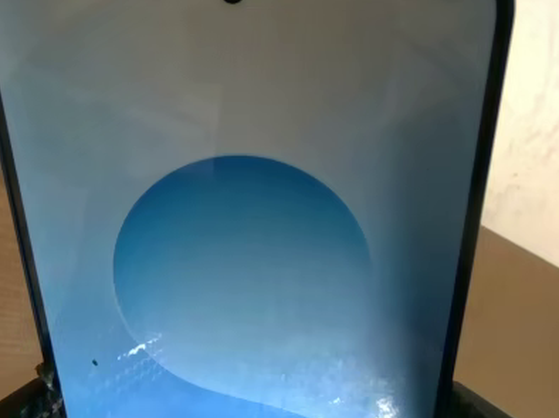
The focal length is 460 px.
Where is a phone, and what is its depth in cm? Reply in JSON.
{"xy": [244, 131], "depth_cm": 6.9}
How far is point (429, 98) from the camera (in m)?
0.065
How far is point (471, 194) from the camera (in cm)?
7.0
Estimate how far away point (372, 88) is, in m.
0.066
